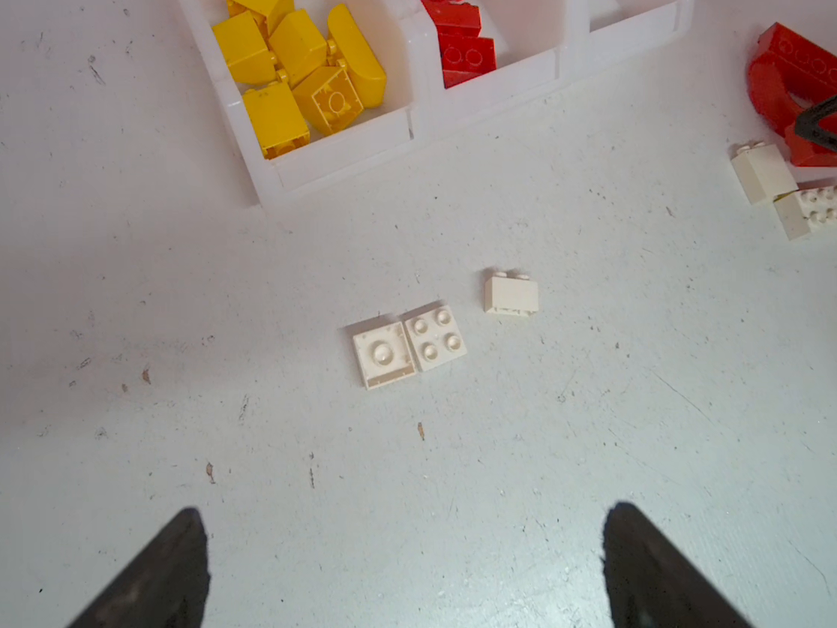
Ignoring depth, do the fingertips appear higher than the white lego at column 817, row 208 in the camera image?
No.
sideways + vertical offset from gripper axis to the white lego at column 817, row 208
Right: 32.5 cm and down: 5.7 cm.
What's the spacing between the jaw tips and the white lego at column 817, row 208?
44.3 cm.
